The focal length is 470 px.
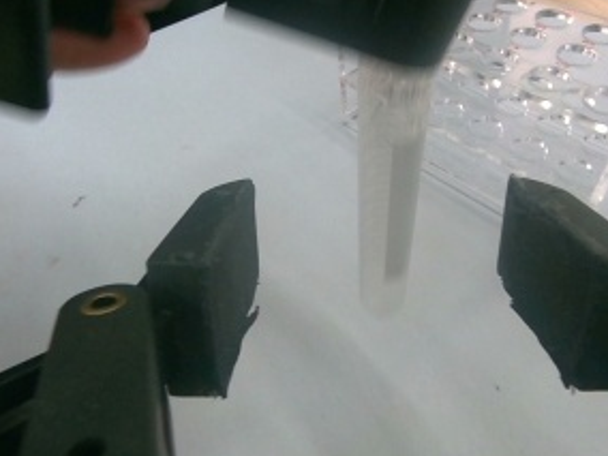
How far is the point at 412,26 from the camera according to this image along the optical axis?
7.5 cm

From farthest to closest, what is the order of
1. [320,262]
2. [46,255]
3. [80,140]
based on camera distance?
1. [80,140]
2. [46,255]
3. [320,262]

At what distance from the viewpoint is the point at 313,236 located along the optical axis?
0.23 m

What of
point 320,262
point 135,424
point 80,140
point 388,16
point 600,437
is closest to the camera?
point 135,424

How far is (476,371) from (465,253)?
2.31 inches

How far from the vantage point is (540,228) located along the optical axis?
87 millimetres

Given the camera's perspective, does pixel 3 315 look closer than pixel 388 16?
No

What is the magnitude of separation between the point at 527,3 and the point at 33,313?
28.4cm

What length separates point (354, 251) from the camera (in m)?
0.23

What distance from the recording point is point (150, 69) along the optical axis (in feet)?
1.17

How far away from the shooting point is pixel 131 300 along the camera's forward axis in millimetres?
73

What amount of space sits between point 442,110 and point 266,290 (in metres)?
0.12

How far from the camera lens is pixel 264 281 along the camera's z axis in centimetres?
22.2

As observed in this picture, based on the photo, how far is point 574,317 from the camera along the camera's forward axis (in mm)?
78

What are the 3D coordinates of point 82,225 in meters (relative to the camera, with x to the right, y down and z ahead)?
(-0.117, -0.001, 0.259)

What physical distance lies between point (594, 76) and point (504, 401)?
5.37 inches

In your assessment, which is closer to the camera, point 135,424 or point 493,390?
point 135,424

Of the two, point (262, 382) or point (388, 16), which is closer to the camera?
point (388, 16)

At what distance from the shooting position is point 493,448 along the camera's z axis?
0.532 feet

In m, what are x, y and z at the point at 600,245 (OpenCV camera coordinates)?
(0.050, 0.003, 0.074)

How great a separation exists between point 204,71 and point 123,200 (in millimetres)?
130

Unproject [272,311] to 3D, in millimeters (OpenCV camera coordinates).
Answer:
(-13, 37, 211)

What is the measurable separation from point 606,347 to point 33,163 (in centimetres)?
31.5
